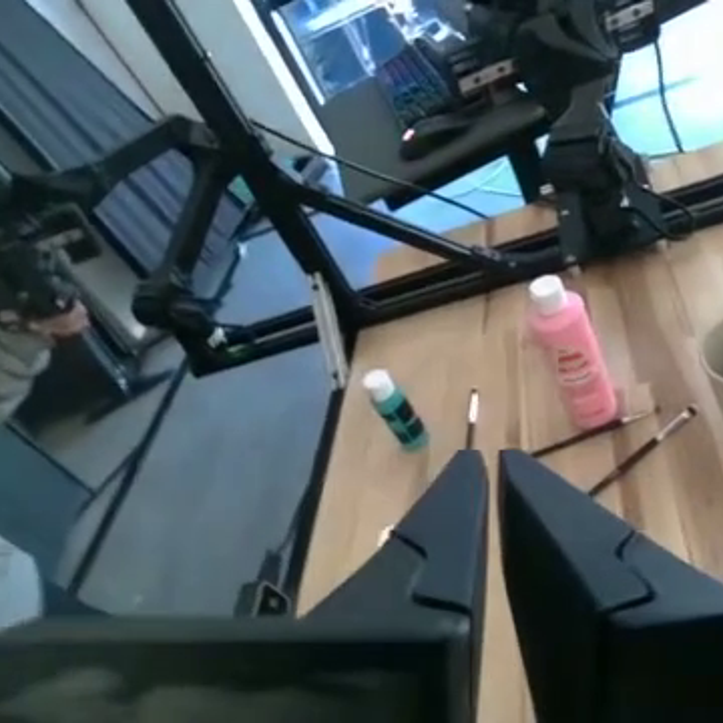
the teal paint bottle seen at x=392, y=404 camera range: 66.3 centimetres
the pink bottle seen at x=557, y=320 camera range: 54.7 centimetres
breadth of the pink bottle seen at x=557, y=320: 4.4 centimetres
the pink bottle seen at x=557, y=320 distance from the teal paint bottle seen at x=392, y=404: 20.2 centimetres
